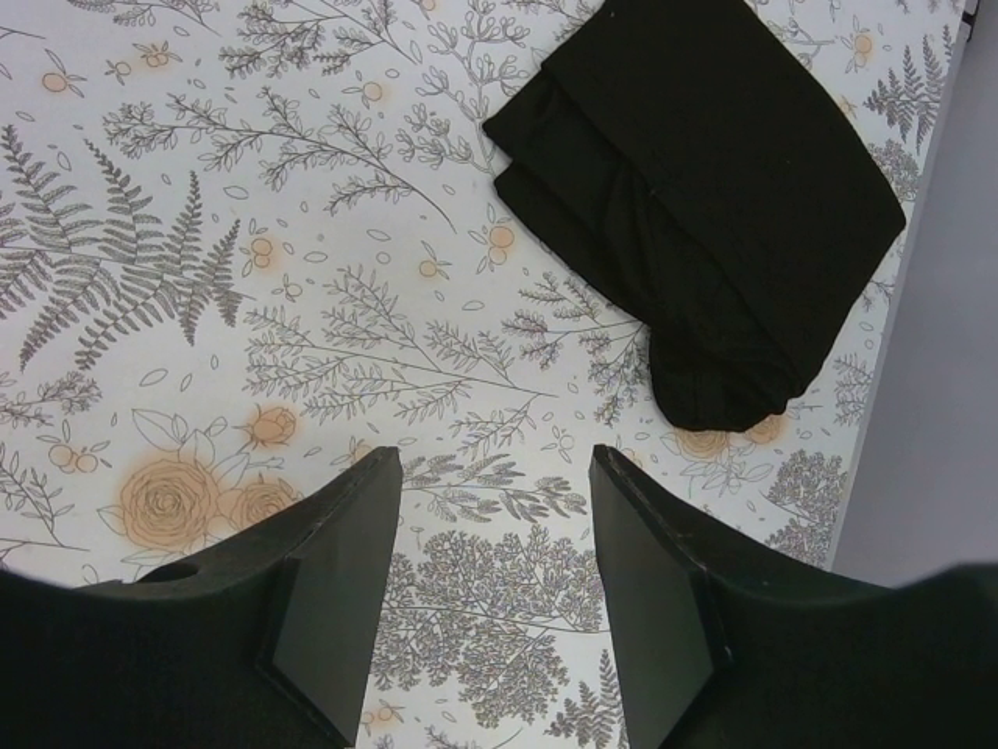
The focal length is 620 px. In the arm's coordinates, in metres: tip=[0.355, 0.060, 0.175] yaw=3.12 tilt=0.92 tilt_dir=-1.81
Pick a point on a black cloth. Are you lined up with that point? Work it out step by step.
Black cloth: pixel (694, 175)
Going straight down, the gripper lands at: (407, 425)
Offset right in the picture ≈ 0.148 m
Offset up in the picture ≈ 0.132 m
Picture right, in the arm's axes = (cos(yaw), sin(yaw)) = (cos(3.12), sin(3.12)) = (-1.000, 0.022)
Picture up, in the arm's axes = (-sin(yaw), cos(yaw)) = (-0.022, -1.000)
Move = offset right × picture right + offset up × picture up = 0.148 × (-1.000, 0.022) + 0.132 × (-0.022, -1.000) = (-0.151, -0.129) m
Goal = tip + move = (0.355, 0.060) + (-0.151, -0.129) = (0.204, -0.069) m
Length of the move = √((-0.151)² + (-0.129)²) = 0.199 m
Lined up (within 0.02 m)? 0.199 ≥ 0.02, so no
